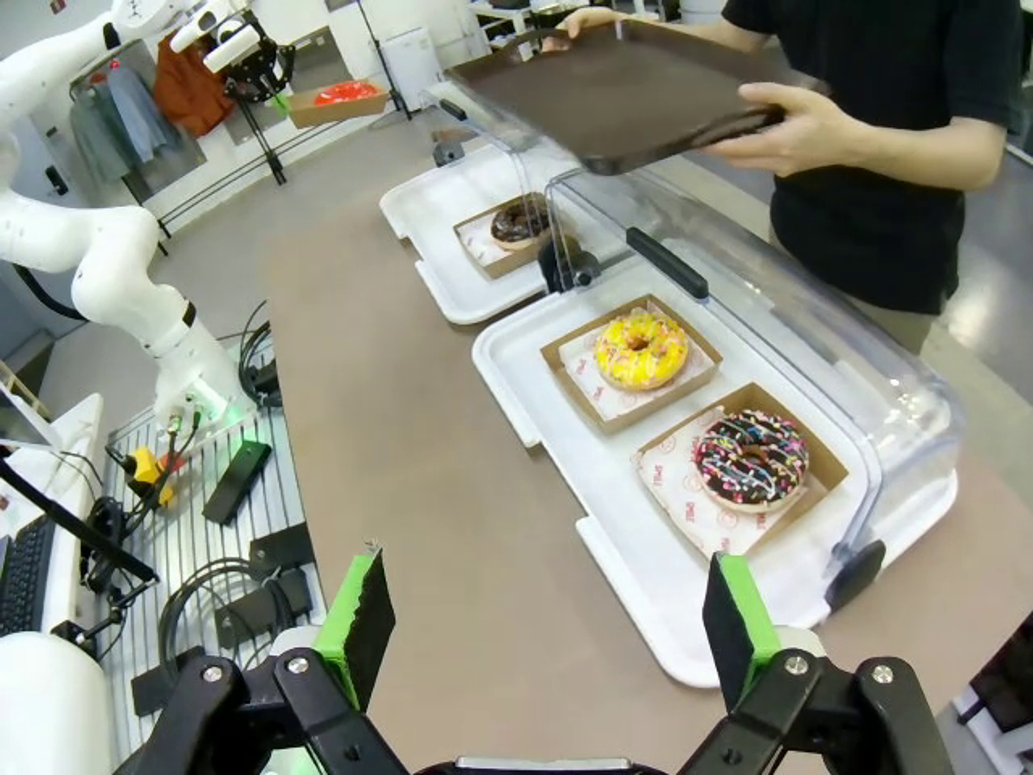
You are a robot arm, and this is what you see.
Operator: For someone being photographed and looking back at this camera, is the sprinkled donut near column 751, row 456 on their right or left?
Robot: left
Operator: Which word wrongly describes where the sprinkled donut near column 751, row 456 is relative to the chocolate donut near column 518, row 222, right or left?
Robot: left
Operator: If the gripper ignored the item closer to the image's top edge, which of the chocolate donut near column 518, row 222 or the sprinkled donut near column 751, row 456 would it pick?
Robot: the sprinkled donut
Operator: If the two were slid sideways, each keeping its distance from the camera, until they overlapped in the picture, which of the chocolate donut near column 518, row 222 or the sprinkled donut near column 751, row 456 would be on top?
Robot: the sprinkled donut
